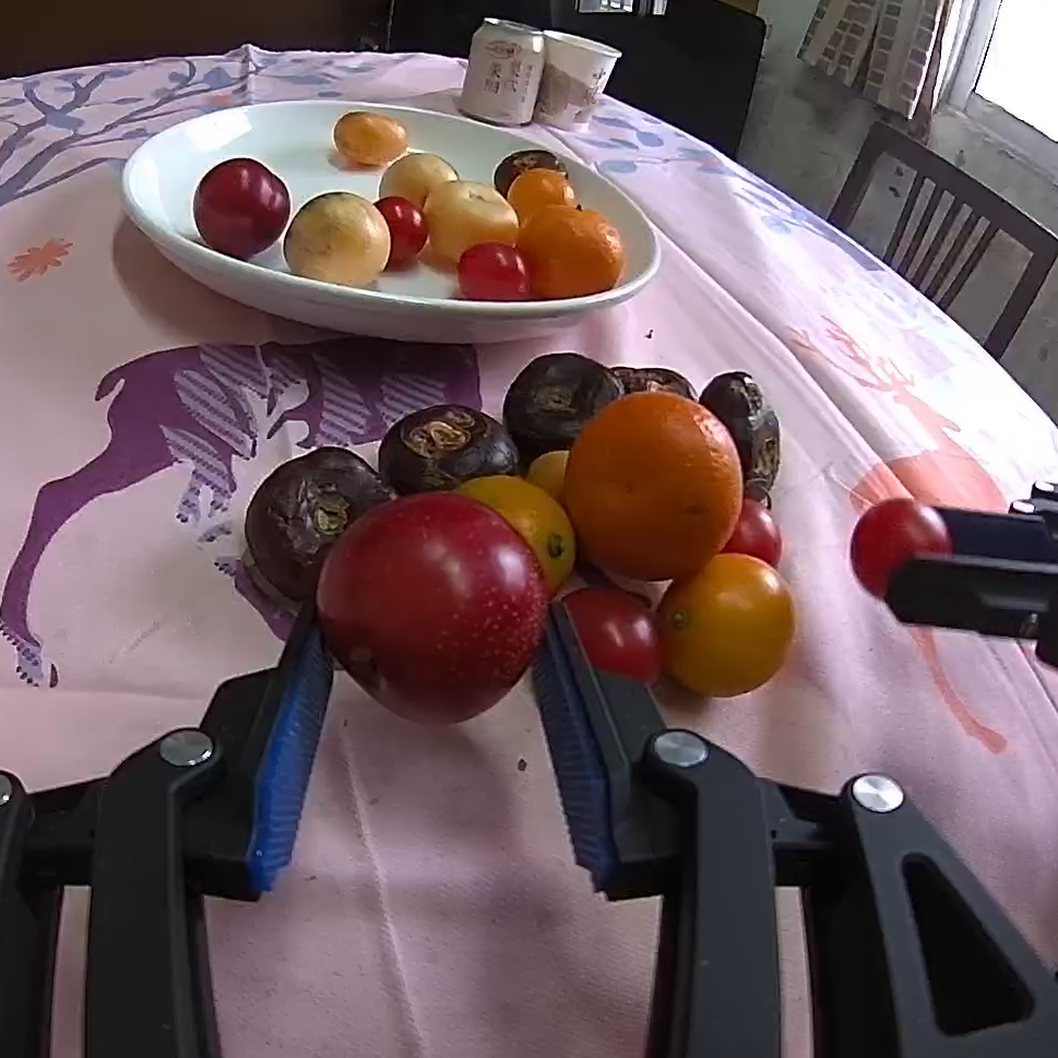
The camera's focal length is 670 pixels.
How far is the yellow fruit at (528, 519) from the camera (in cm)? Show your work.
True size ≈ 3.0 cm
Edges: (489, 476), (572, 568)
Size in the image = sqrt((572 - 489)^2 + (568 - 476)^2) = 124 px
Depth = focal length * true size / size in the image = 670 * 3.0 / 124 = 16.2 cm
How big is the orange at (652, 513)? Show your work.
True size ≈ 4.4 cm
Edges: (652, 393), (652, 579)
Size in the image = 579 - 393 = 186 px
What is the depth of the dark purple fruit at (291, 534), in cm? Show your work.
True size ≈ 4.1 cm
Edges: (254, 580), (355, 455)
Size in the image = sqrt((355 - 254)^2 + (580 - 455)^2) = 161 px
Depth = focal length * true size / size in the image = 670 * 4.1 / 161 = 17.1 cm
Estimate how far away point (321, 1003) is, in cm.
9.5
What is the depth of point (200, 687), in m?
0.143
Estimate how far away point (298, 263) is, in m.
0.239
